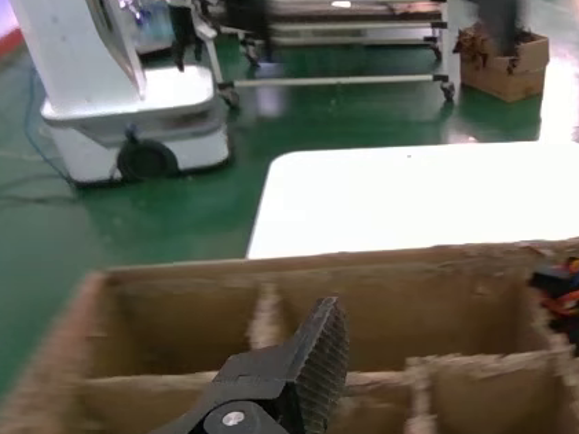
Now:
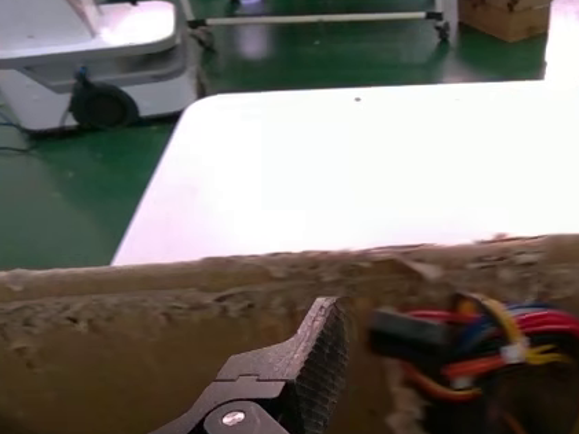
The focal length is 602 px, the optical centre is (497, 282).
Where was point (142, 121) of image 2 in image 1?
[180, 173]
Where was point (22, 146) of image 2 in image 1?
[71, 195]
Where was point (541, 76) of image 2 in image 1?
[537, 131]
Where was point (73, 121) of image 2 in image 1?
[119, 173]
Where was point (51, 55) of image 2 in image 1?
[106, 115]
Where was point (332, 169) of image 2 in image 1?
[397, 211]
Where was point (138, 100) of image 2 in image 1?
[178, 155]
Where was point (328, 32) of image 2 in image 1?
[342, 92]
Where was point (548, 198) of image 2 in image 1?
[567, 232]
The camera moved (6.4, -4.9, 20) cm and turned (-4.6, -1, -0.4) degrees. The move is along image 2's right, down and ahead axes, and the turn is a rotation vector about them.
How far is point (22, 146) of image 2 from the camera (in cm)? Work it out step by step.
Match in image 1: (71, 195)
Lens distortion: too large to triangulate
Depth ~ 204.4 cm
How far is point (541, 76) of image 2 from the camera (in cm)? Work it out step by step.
Match in image 1: (537, 131)
Lens distortion: small
With the camera's turn undone = (537, 131) rotated by (4.6, 1, 0.4) degrees = (550, 79)
Disparity in x = 550 - 541 = 9 px, too small to triangulate
Depth ~ 251.4 cm
